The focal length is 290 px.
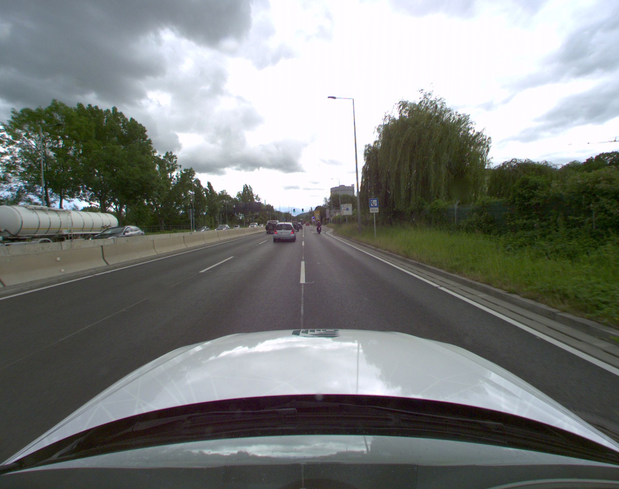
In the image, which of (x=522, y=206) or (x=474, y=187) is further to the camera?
(x=474, y=187)

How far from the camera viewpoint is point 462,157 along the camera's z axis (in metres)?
24.6

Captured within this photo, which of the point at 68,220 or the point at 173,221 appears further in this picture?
the point at 173,221

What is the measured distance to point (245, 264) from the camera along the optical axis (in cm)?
1068

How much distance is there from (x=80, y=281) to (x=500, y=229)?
15116 mm

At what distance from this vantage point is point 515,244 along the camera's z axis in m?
9.22

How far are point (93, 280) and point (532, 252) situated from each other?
1205 centimetres

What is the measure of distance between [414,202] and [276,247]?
1168cm

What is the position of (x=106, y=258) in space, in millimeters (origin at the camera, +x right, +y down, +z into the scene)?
(-7491, 489, 10674)

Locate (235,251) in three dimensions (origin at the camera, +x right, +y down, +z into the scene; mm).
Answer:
(-4010, 358, 15597)

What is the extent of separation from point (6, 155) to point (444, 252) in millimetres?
44832

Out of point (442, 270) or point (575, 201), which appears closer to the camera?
point (442, 270)

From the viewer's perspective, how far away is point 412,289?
258 inches

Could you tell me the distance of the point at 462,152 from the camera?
967 inches

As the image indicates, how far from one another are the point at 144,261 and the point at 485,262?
40.6 feet

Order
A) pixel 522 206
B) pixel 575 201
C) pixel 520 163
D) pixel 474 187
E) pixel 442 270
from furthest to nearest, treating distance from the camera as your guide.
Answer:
pixel 474 187
pixel 520 163
pixel 522 206
pixel 575 201
pixel 442 270

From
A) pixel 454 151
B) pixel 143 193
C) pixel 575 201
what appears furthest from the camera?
pixel 143 193

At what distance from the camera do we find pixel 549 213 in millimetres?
9677

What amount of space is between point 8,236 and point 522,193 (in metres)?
28.0

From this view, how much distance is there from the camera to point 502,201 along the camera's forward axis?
11874 mm

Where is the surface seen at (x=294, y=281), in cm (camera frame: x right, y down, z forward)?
(-38, 93, 755)

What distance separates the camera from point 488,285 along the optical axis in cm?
610

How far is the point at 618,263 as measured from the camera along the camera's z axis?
567 centimetres
